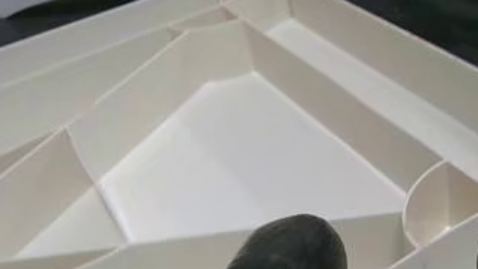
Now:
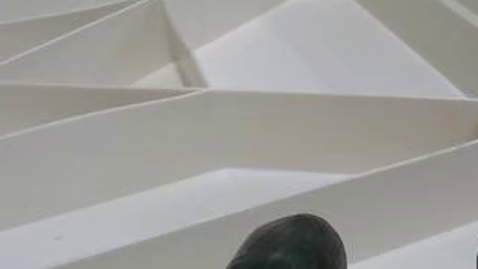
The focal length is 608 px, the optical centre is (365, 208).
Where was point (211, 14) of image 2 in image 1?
[114, 132]
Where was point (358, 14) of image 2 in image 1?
[267, 102]
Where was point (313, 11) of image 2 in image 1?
[222, 105]
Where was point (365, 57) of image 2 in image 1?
[276, 157]
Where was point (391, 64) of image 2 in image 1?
[302, 162]
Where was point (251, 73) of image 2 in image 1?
[161, 196]
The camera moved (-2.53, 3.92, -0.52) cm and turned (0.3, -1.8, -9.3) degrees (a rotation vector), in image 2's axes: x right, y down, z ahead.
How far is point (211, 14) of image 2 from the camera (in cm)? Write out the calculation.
In image 1: (114, 132)
Lens distortion: small
With the camera's turn undone = (114, 132) rotated by (-0.3, 1.8, 9.3) degrees = (151, 99)
Disparity in y = 99 - 14 = 85 px
Pixels from centre = 99 - 208 = -109 px
Depth = (focal length * move down - pixels from centre * move ahead) / disparity = (608 * 3.92 - (-109) * (-0.52)) / 85 = (2383.36 - 56.68) / 85 = 2326.68 / 85 = 27.4 cm
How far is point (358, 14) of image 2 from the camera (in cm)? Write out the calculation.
In image 1: (267, 102)
Lens distortion: small
With the camera's turn undone = (267, 102) rotated by (-0.3, 1.8, 9.3) degrees = (305, 93)
Disparity in y = 93 - 14 = 79 px
Pixels from centre = 93 - 208 = -115 px
Depth = (focal length * move down - pixels from centre * move ahead) / disparity = (608 * 3.92 - (-115) * (-0.52)) / 79 = (2383.36 - 59.8) / 79 = 2323.56 / 79 = 29.4 cm
